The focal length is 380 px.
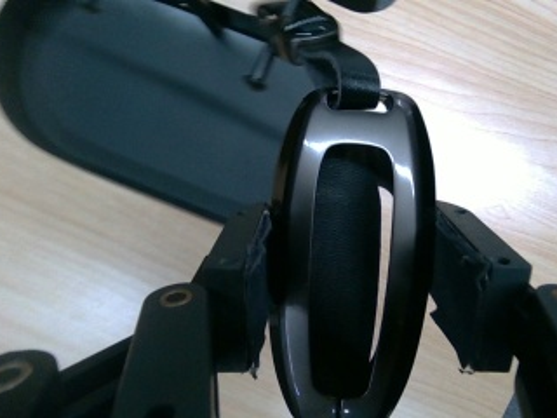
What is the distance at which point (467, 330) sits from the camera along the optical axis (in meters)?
0.074

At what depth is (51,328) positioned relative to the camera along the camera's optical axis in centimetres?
34.7

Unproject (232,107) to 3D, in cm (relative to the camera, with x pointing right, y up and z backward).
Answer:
(-3.7, 8.4, -31.7)

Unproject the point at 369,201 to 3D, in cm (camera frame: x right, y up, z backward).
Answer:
(2.3, 0.2, -9.2)

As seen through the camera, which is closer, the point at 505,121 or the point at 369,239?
the point at 369,239

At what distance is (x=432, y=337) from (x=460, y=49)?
9.41 inches

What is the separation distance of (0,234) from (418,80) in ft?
1.235

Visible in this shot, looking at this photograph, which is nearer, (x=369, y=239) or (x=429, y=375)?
(x=369, y=239)

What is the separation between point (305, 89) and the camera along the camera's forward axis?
12.14 inches

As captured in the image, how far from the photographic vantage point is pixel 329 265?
92 mm

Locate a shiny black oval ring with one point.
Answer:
(347,253)

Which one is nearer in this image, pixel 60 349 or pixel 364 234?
pixel 364 234

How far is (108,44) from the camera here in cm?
32.7

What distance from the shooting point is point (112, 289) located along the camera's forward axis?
0.338 metres

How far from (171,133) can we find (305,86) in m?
0.118

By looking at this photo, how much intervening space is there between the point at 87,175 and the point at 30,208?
5.8cm

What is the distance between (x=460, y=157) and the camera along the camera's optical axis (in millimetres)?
297

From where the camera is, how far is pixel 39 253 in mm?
344
